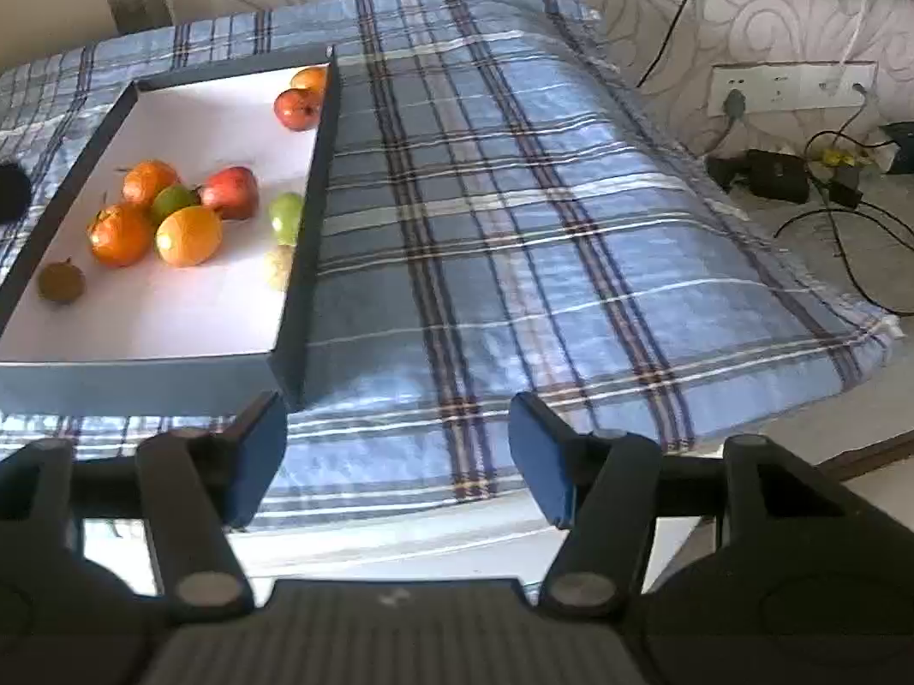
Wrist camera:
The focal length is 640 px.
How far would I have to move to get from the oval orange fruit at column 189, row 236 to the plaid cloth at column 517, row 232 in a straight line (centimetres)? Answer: Best guess: 17.8 cm.
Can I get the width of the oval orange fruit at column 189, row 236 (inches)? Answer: About 1.5 in across.
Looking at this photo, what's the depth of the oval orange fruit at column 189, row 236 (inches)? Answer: 13.2 in, roughly.
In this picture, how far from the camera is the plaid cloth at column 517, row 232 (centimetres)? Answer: About 33.8 cm.
